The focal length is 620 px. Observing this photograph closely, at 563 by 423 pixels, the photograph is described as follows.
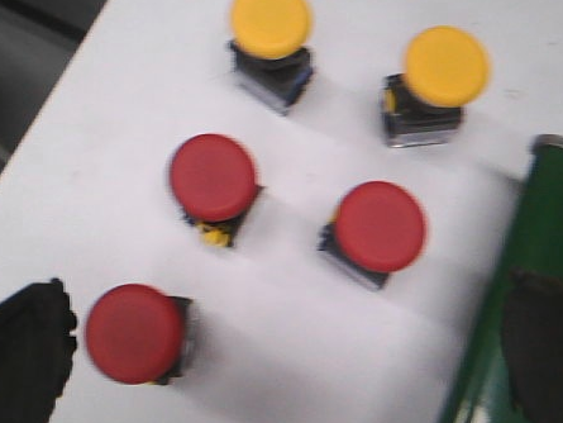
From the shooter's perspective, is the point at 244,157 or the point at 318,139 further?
the point at 318,139

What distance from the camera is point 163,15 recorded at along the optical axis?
0.355 m

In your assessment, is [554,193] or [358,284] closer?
[554,193]

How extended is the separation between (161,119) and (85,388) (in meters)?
0.143

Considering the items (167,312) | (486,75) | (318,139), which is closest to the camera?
(167,312)

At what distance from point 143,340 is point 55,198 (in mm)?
123

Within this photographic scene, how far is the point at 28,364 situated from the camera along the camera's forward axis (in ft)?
0.288

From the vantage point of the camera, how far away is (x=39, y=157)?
33.6 centimetres

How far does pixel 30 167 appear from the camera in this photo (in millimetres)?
335

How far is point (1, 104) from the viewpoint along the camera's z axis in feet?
3.681

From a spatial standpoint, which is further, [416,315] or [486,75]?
[416,315]

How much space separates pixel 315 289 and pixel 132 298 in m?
0.107

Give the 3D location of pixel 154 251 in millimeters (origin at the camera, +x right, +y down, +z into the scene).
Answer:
(-66, 21, 326)

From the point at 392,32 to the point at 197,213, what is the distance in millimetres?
174

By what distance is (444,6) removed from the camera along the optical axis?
1.176 ft

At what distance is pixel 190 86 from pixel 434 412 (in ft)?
0.698

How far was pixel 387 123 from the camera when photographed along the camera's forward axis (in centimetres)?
32.6

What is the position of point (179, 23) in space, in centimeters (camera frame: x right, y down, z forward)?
(-5.9, -10.8, 35.4)

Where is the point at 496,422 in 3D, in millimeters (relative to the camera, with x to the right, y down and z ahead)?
(83, 81, 244)

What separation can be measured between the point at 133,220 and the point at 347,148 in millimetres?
121

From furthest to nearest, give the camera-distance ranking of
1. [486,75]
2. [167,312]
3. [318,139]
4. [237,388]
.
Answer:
[318,139] > [237,388] > [486,75] > [167,312]

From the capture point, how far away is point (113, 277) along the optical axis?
323mm

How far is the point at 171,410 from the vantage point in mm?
310
